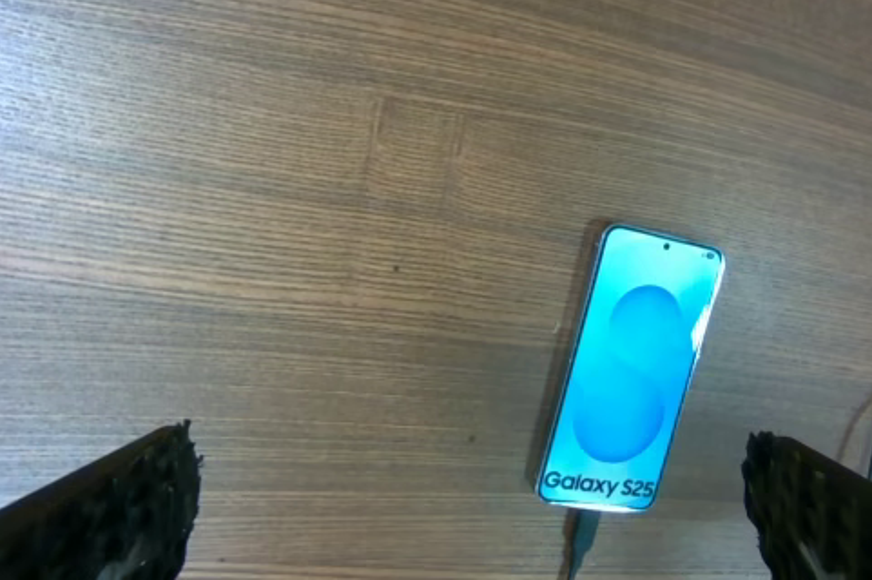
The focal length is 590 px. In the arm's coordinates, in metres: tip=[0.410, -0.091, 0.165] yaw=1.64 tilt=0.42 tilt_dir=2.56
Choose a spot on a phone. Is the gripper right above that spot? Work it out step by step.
Phone: at (657, 274)
Where the gripper would land: (378, 280)
Offset right in the image: about 0.136 m
Offset up in the image: about 0.000 m
Image right, in the arm's axes = (cos(yaw), sin(yaw)) = (cos(1.64), sin(1.64)) = (-0.069, 0.998)
Image up, in the arm's axes = (-sin(yaw), cos(yaw)) = (-0.998, -0.069)
Move = offset right * image right + offset up * image up = 0.136 * (-0.069, 0.998) + 0.000 * (-0.998, -0.069) = (-0.009, 0.136) m
New position = tip + move = (0.410, -0.091) + (-0.009, 0.136) = (0.401, 0.045) m
Distance to move = sqrt((-0.009)^2 + 0.136^2) = 0.136 m
Lined up (within 0.02 m)? 0.136 >= 0.02, so no
